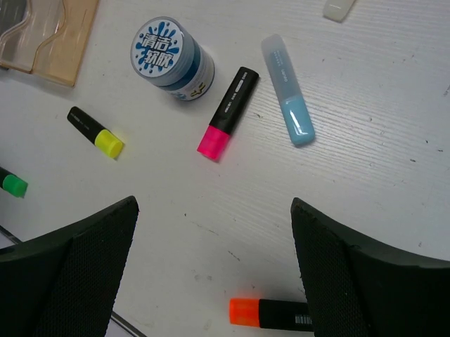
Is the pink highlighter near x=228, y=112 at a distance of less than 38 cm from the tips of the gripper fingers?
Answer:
yep
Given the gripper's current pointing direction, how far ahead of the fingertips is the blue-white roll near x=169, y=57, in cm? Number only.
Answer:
16.9
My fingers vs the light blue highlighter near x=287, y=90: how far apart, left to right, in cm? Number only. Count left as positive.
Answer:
-6.7
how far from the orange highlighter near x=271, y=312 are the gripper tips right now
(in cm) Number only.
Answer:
17.4
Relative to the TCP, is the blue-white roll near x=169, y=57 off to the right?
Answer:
nope
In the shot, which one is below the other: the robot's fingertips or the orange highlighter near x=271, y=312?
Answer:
the orange highlighter near x=271, y=312
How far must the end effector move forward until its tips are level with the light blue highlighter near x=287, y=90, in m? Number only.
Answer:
0.154
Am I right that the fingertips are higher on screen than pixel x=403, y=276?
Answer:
yep
